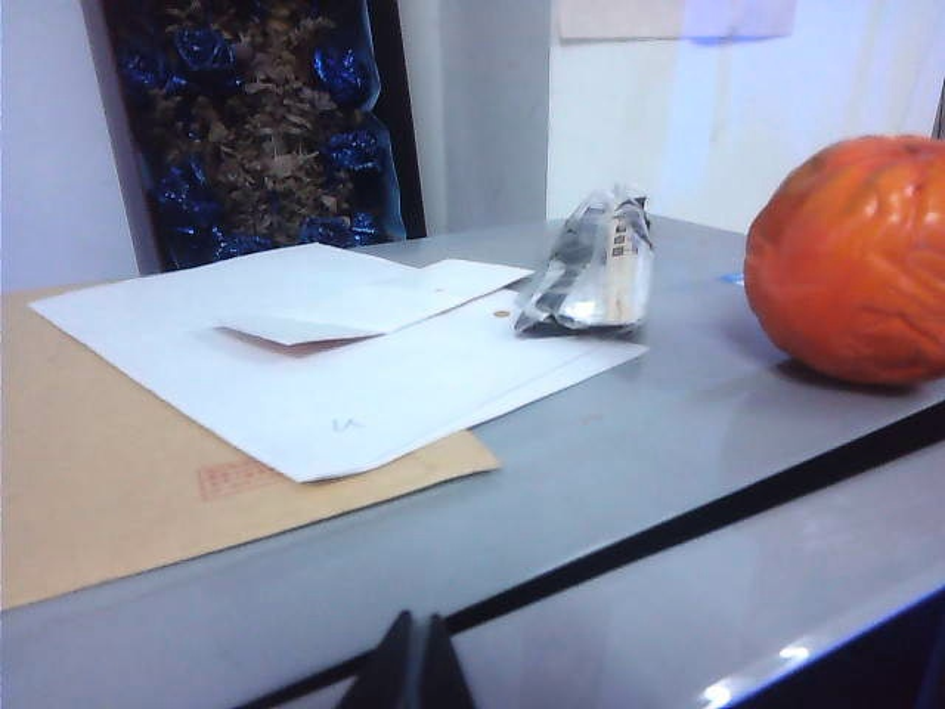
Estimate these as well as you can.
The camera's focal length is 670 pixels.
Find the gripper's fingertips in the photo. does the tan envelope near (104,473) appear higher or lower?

In the photo, the tan envelope near (104,473) appears higher than the gripper's fingertips.

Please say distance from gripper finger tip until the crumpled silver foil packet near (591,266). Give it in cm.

Around 23.2 cm, I'd say.

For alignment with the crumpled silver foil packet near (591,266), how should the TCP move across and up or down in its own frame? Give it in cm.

Move 5.5 cm to the right and 3.3 cm down.

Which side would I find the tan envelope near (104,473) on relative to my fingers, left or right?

For the tan envelope near (104,473), it's left.

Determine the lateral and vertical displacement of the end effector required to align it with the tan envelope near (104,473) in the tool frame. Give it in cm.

Aligning the claw with the tan envelope near (104,473) in the gripper's own frame takes 8.3 cm to the left and 2.4 cm down.

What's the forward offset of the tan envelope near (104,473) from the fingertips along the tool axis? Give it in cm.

Around 6.2 cm to go.

